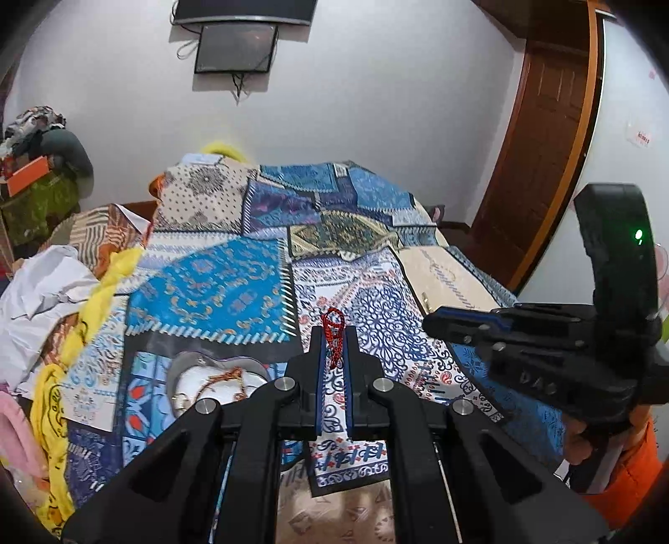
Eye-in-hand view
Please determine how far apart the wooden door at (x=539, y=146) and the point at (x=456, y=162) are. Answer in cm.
72.4
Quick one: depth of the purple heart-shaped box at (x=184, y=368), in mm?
202
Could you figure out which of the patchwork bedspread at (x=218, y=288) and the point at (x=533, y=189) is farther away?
point at (x=533, y=189)
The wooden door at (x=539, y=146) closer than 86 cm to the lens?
Nope.
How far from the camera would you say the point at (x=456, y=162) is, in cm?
176.2
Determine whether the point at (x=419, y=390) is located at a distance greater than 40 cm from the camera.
Nope.
